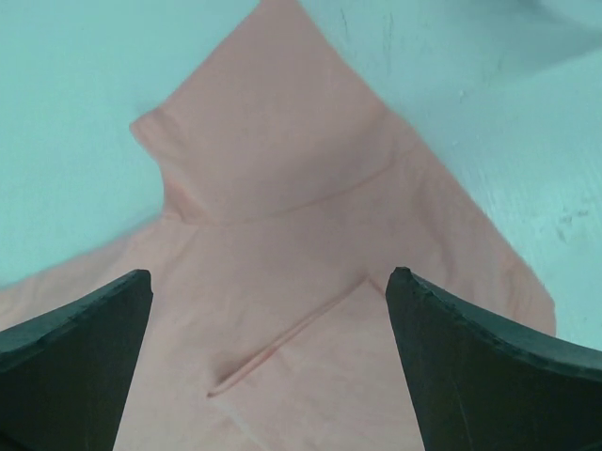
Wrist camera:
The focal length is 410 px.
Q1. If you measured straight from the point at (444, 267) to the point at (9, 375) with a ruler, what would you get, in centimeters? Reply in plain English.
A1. The segment joining the point at (444, 267) and the point at (9, 375) has a length of 29.5 centimeters.

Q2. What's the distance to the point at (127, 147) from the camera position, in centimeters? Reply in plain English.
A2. The depth at the point at (127, 147) is 37.7 centimeters.

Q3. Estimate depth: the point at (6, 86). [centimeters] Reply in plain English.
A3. The distance between the camera and the point at (6, 86) comes out to 40.9 centimeters.

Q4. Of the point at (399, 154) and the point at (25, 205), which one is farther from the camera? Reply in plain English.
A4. Depth comparison of the point at (25, 205) and the point at (399, 154): the farther is the point at (25, 205).

